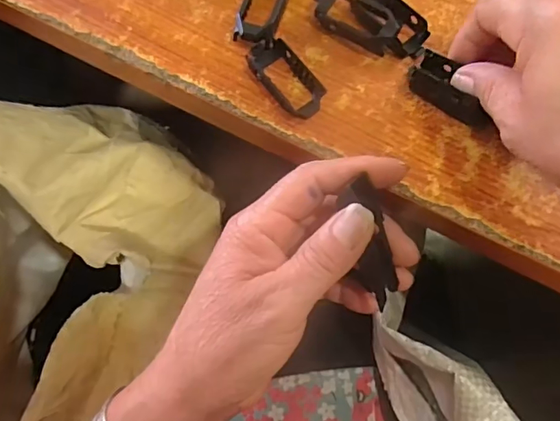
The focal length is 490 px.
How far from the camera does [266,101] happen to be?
26.5 centimetres

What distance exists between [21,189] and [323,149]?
0.261 meters

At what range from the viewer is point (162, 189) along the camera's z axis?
0.432 meters

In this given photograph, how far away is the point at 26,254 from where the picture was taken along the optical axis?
62.9 centimetres

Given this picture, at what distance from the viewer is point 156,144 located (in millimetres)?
427

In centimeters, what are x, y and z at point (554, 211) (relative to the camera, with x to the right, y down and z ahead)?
(14.0, 0.1, 24.5)

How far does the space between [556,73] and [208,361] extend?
0.180m

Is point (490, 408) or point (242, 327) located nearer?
point (242, 327)

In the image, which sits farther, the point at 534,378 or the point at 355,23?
the point at 534,378

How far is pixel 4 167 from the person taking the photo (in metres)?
0.381

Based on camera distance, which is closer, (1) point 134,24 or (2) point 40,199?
(1) point 134,24

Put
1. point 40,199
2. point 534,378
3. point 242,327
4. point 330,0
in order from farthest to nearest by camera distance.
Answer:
1. point 534,378
2. point 40,199
3. point 330,0
4. point 242,327

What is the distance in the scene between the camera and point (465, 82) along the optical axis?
247 mm

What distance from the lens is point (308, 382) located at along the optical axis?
360mm

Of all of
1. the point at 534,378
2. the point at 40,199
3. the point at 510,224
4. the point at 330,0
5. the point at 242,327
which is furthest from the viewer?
the point at 534,378

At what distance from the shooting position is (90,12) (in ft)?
0.931

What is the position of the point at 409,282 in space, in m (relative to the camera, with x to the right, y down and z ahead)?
(0.068, 0.037, 0.255)

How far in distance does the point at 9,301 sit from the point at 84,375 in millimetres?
298

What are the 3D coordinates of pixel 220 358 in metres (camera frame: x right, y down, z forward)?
(-0.025, 0.063, 0.213)

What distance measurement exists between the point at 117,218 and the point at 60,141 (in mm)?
80

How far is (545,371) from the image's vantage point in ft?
1.594

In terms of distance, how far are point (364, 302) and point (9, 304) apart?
53.5 cm

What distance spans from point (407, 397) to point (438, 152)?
0.187 metres
